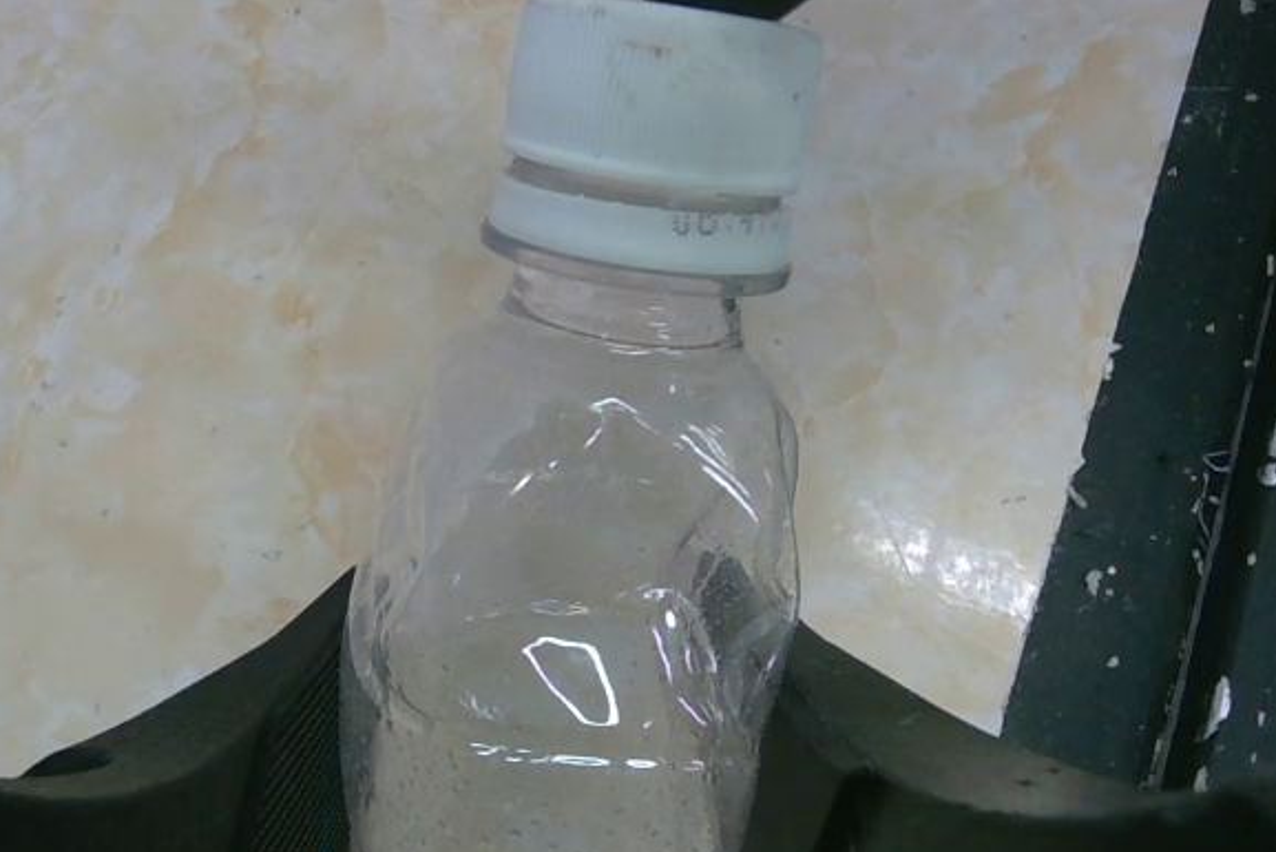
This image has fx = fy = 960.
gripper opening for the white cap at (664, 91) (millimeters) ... 27
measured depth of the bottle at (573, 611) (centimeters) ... 9.0
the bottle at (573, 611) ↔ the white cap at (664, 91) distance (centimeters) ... 4.7
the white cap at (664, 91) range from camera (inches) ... 3.2
